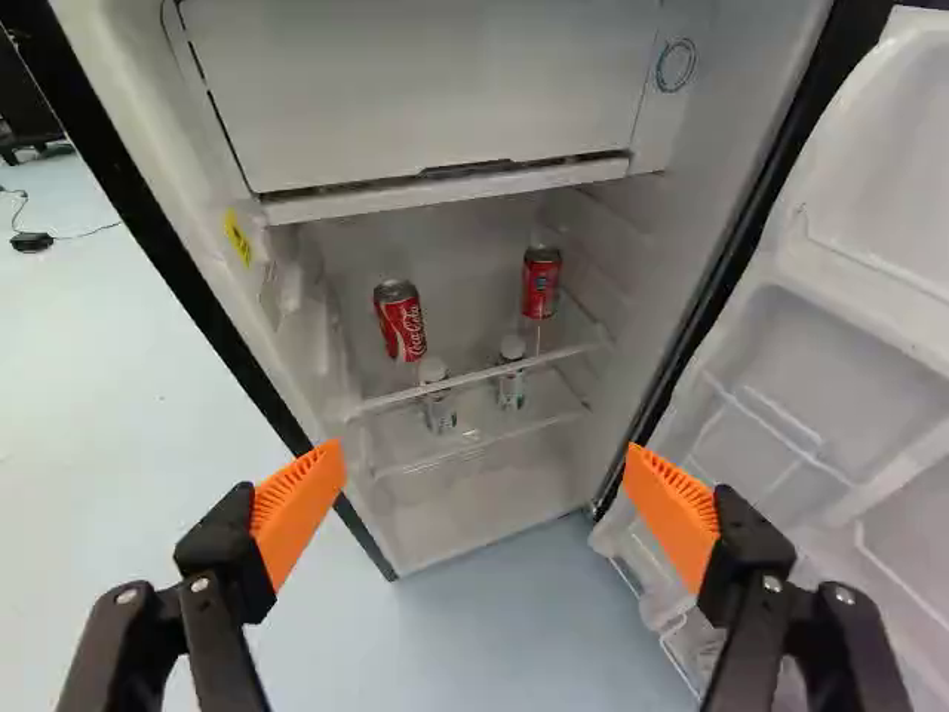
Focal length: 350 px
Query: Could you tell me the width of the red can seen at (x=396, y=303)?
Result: around 2.1 inches
